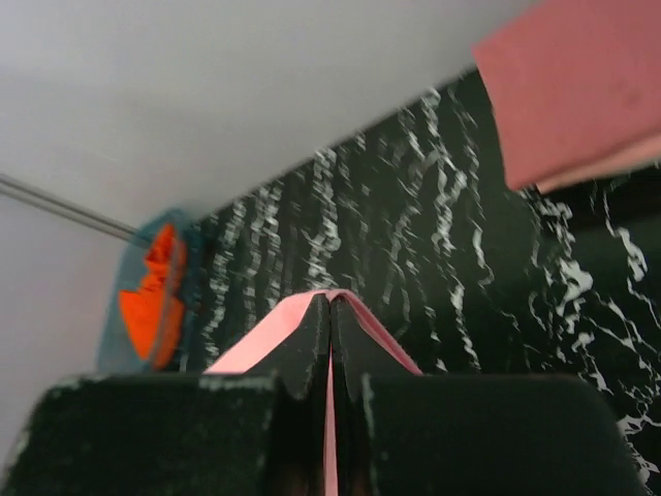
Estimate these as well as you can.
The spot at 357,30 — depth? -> ~542 millimetres
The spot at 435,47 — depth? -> ~567 millimetres
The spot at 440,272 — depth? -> ~508 millimetres
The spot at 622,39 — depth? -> ~371 millimetres
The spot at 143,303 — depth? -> ~873 millimetres
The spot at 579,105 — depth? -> ~377 millimetres
